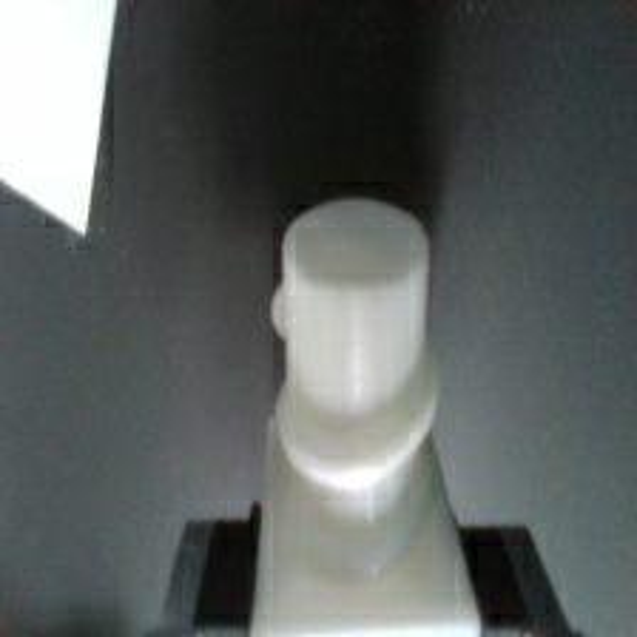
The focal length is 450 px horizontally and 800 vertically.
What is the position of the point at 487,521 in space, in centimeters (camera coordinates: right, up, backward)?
(4.4, -3.1, -11.9)

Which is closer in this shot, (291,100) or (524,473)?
(291,100)

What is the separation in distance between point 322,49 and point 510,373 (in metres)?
0.06

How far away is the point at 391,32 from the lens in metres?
0.09

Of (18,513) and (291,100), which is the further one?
(18,513)

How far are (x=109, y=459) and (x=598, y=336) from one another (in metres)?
0.12

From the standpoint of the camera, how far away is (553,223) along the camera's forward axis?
0.10m

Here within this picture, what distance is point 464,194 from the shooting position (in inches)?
3.73

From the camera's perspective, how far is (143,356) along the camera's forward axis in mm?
102

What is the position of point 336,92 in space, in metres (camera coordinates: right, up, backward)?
(0.003, 0.024, -0.088)

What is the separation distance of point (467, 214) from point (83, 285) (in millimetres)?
83

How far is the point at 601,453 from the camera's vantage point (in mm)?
115

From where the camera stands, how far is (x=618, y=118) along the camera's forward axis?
9.1 centimetres

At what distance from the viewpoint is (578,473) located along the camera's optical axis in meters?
0.12

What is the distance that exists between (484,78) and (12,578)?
135mm

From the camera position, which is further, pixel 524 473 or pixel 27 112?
pixel 524 473

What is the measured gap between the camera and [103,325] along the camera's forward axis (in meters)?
0.10

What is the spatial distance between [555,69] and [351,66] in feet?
0.13

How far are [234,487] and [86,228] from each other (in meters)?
0.05

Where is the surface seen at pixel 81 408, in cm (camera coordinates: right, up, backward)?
(-5.7, -1.2, -10.5)

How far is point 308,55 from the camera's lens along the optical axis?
0.282 ft
